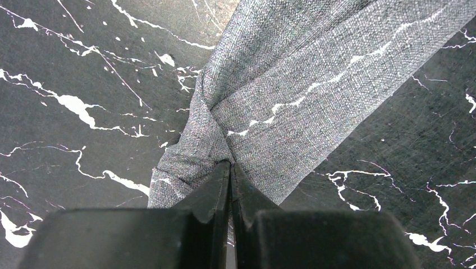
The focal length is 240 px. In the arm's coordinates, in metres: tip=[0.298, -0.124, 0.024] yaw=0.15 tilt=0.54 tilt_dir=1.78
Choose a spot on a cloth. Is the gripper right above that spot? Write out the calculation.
Cloth: at (312, 59)
Spot straight below the gripper: (230, 157)
Error right in the picture ≈ 0.042 m
Error up in the picture ≈ 0.063 m
Picture right, in the arm's axes = (cos(yaw), sin(yaw)) = (cos(0.15), sin(0.15)) = (0.989, 0.149)
Picture up, in the arm's axes = (-sin(yaw), cos(yaw)) = (-0.149, 0.989)
Move = error right × picture right + error up × picture up = 0.042 × (0.989, 0.149) + 0.063 × (-0.149, 0.989) = (0.032, 0.069) m
New position = tip + move = (0.298, -0.124) + (0.032, 0.069) = (0.330, -0.055) m
Distance to move = √(0.032² + 0.069²) = 0.076 m
Lined up (within 0.02 m)? 0.076 ≥ 0.02, so no
